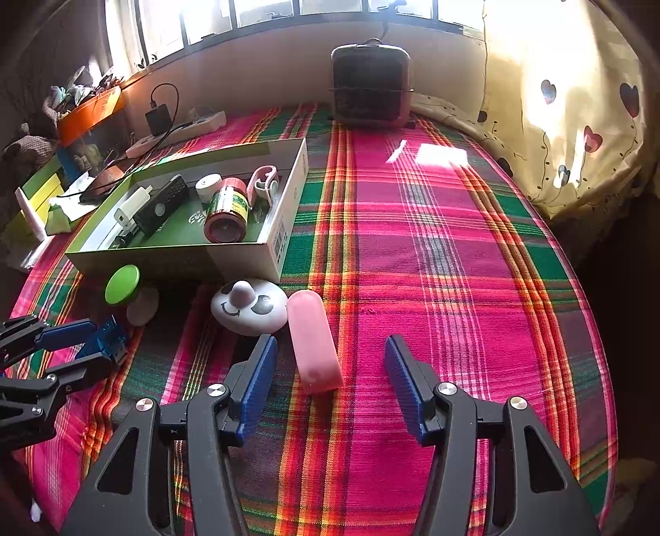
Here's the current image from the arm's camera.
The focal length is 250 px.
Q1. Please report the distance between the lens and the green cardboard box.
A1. The camera is 13.7 centimeters from the green cardboard box.

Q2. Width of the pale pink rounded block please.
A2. My estimate is 1.8 centimeters.

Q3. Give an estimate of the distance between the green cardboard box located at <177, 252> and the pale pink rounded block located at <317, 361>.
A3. About 10.8 centimeters apart.

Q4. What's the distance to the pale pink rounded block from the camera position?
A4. The depth is 10.3 centimeters.

